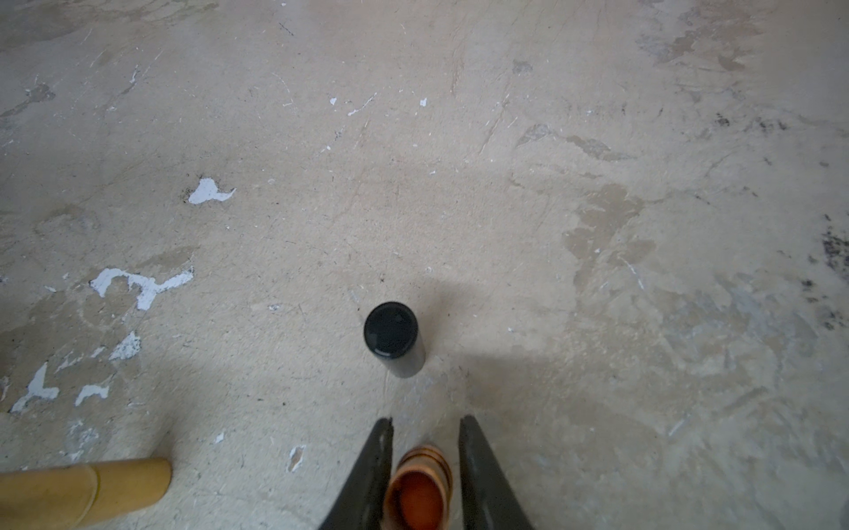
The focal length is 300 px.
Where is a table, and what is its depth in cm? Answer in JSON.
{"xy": [598, 138], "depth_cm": 20.2}
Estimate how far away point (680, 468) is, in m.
0.122
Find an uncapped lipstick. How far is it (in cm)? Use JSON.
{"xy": [418, 490], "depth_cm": 8.4}
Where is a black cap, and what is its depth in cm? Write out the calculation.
Pixel: (394, 337)
Edges: (370, 350), (411, 310)
Apparent size = sqrt((411 - 370)^2 + (350 - 310)^2) = 57 px
True size: about 2.0 cm
Distance = focal length * true size / apparent size = 300 * 2.0 / 57 = 10.5 cm
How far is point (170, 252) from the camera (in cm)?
18.3
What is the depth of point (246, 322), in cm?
16.1
